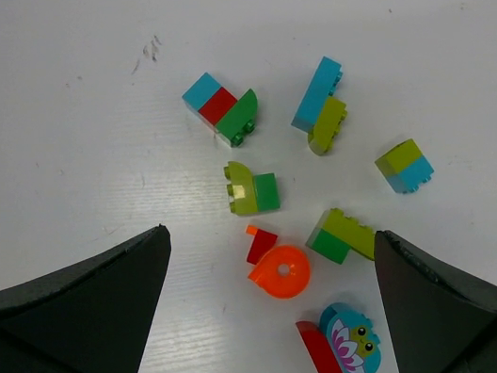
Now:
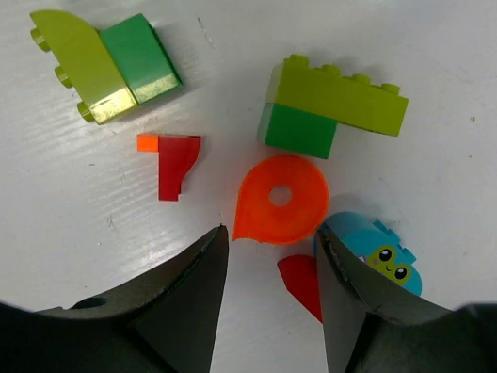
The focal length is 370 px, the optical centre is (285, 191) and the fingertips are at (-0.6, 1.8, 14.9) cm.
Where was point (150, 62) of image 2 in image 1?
[270, 194]
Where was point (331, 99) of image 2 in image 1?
[350, 234]
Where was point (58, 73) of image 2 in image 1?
[228, 187]
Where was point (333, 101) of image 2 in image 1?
[351, 236]
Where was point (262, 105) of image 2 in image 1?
[313, 228]
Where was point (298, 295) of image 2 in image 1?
[311, 350]
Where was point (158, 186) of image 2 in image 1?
[248, 253]
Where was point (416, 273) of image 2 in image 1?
[378, 351]
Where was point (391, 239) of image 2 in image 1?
[367, 323]
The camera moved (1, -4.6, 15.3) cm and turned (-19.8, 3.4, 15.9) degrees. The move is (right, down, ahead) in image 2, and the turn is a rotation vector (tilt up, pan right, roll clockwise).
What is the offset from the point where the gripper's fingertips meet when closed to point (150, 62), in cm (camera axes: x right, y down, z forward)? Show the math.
Same point in image 1: (270, 194)
Lens distortion: small
With the camera's turn undone = (270, 194) rotated by (19.8, -3.4, -15.9) degrees = (229, 70)
Shift in x = 229 - 150 = 79 px
Pixels from centre = 229 - 285 = -56 px
Depth = (focal length · move right - pixels from centre · move ahead) / shift = (370 · 1 - (-56) · 15.3) / 79 = (370 - (-856.8)) / 79 = 1226.8 / 79 = 15.5 cm
Right of the camera = (x - centre x) · depth / focal length = (150 - 285) · 15.5 / 370 = -5.7 cm
Down from the camera = (y - centre y) · depth / focal length = (62 - 191) · 15.5 / 370 = -5.4 cm
Offset = (right, down, depth) - fingertips = (-5.7, -5.4, 15.5) - (-0.6, 1.8, 14.9) = (-5.1, -7.2, 0.6) cm
Between the fingers? no
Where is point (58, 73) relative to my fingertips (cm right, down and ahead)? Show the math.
Same point in image 1: (228, 187)
Lens distortion: small
With the camera's turn undone = (228, 187) rotated by (19.8, -3.4, -15.9) degrees = (184, 75)
Shift in x = 184 - 58 = 126 px
Pixels from centre = 184 - 285 = -101 px
Depth = (focal length · move right - pixels from centre · move ahead) / shift = (370 · 1 - (-101) · 15.3) / 126 = (370 - (-1545.3)) / 126 = 1915.3 / 126 = 15.2 cm
Right of the camera ≈ -9.5 cm
Down from the camera ≈ -4.9 cm
Offset = (right, down, depth) - fingertips = (-9.5, -4.9, 15.2) - (-0.6, 1.8, 14.9) = (-8.9, -6.7, 0.3) cm
Between the fingers? no
